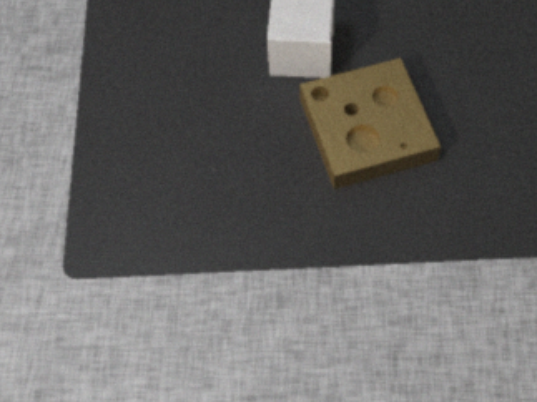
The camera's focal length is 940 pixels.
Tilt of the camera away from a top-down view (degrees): 28°
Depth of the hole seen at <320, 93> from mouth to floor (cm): 1.2 centimeters
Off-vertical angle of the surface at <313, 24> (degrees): 90°
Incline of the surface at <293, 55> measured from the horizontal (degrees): 90°
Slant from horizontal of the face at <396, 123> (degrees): 0°
